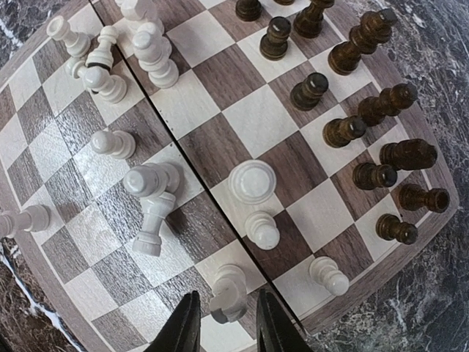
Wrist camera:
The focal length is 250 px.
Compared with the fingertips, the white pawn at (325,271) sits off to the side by 49 mm right.
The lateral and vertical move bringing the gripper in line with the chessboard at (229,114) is 0 mm right and 61 mm up.
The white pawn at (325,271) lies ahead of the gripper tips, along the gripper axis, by 22 mm.
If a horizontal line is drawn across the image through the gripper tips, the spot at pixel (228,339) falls below it.
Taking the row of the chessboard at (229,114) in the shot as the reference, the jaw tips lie below it.
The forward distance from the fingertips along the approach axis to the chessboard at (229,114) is 69 mm.
